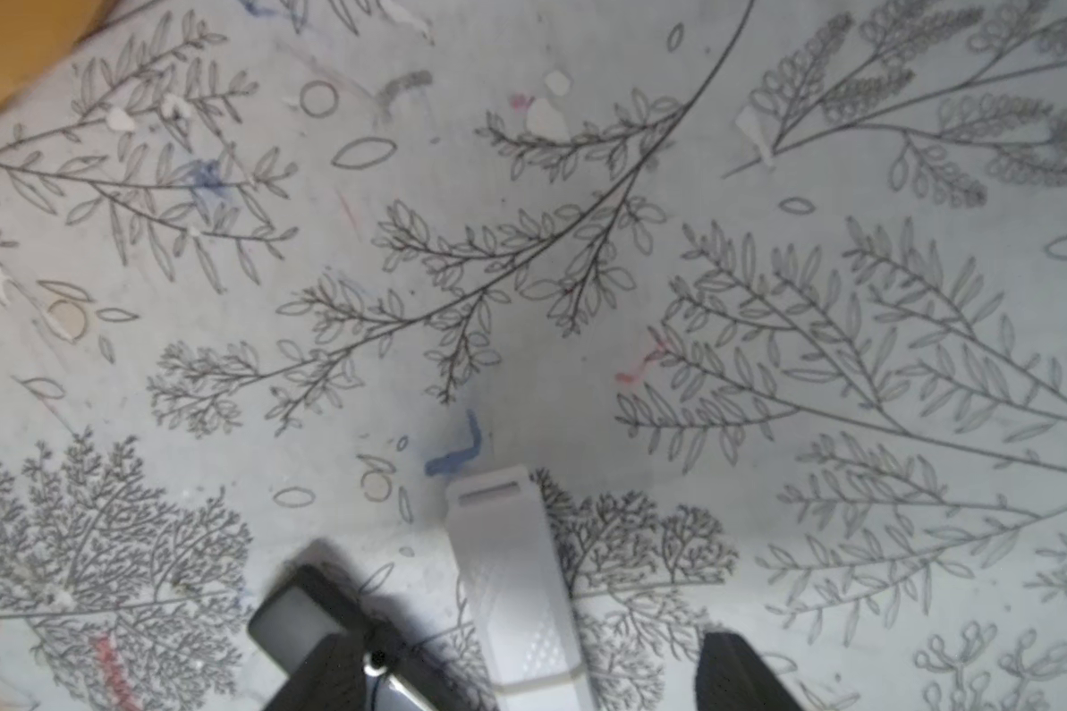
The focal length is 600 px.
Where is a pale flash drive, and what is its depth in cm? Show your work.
Pixel: (529, 582)
Edge pixels: (475, 627), (570, 601)
Apparent span = √((570 − 475)² + (627 − 601)²) = 98 px
Real span ≈ 1.8 cm
Distance = focal length × real span / apparent span = 600 × 1.8 / 98 = 11.0 cm
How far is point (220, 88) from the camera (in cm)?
10.4
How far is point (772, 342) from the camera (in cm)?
10.9
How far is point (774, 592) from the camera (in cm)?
11.8
